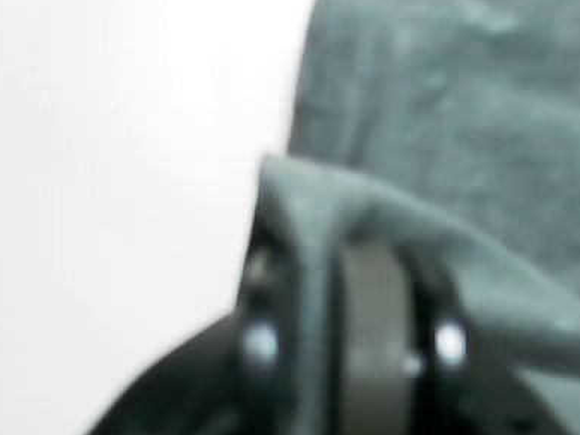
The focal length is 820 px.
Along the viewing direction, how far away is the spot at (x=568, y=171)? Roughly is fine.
8 in
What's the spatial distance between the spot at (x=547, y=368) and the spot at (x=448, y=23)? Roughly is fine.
4 in
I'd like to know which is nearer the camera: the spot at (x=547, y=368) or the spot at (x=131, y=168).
The spot at (x=547, y=368)
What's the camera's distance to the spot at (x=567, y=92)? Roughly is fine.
8 in
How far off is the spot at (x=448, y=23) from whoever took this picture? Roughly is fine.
9 in
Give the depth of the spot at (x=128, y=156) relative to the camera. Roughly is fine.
9 in
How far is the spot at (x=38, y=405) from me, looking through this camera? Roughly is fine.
8 in
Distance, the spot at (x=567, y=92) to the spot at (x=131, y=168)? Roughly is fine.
5 in
